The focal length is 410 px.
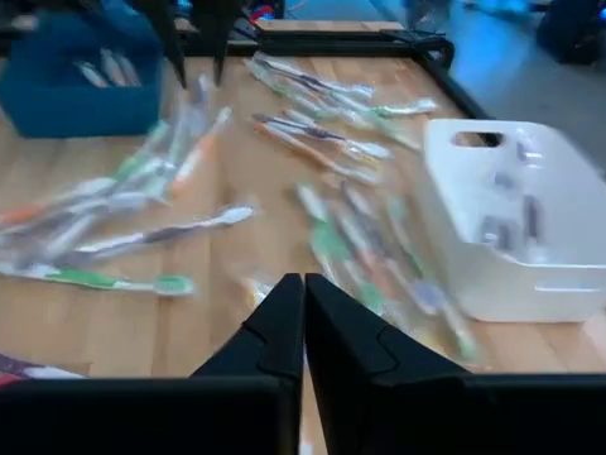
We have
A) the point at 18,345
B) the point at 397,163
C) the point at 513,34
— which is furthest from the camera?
the point at 513,34

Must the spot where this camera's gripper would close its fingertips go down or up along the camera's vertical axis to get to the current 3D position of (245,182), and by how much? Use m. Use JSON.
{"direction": "up", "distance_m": 0.067}

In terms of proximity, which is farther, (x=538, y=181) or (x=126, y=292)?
(x=538, y=181)

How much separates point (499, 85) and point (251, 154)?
2646 millimetres

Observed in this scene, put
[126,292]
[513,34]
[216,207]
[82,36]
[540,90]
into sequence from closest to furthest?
[126,292]
[216,207]
[82,36]
[540,90]
[513,34]

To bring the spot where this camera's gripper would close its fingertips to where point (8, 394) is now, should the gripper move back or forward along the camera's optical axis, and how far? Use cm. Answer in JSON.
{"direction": "back", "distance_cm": 7.7}

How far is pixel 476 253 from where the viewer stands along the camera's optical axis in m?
0.319

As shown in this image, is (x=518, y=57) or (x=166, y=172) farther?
(x=518, y=57)

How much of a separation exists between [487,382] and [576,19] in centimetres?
357.8

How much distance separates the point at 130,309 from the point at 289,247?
0.150m

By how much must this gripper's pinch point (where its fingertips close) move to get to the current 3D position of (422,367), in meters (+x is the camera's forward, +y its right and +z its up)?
(-0.048, 0.016, -0.002)

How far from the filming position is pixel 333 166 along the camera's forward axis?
0.475 meters

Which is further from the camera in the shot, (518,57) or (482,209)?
(518,57)

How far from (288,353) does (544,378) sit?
36mm

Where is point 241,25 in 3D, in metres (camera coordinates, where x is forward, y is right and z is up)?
(0.700, -0.107, 0.348)

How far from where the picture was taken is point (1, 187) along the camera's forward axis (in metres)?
0.401

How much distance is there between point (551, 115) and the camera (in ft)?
7.920

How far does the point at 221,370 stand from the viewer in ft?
0.193

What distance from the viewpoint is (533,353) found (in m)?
0.332

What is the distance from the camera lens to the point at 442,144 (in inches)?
17.29

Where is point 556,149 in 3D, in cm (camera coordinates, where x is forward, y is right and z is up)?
(42.0, 24.8, 7.6)

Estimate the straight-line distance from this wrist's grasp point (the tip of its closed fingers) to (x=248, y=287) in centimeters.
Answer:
24.4

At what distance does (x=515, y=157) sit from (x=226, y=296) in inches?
12.86

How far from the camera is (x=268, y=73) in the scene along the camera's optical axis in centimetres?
63.4

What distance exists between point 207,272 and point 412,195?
23.3 centimetres

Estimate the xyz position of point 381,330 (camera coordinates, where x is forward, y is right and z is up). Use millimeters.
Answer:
(74, 14, -18)

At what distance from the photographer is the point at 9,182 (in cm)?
40.7
